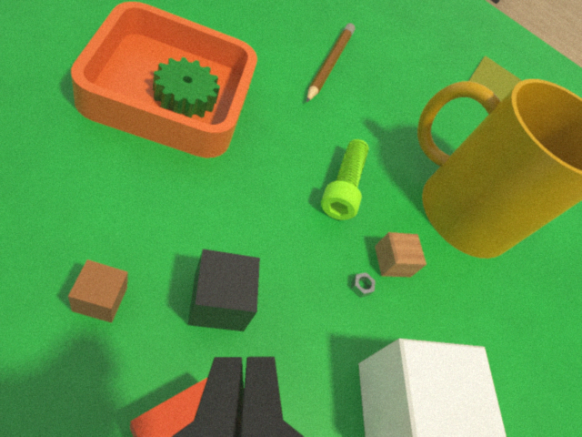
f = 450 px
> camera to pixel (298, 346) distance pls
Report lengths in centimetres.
about 25.2 centimeters
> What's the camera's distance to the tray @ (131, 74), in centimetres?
about 31.6 centimeters
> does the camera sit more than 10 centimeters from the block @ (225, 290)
yes
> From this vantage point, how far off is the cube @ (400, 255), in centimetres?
about 28.0 centimeters
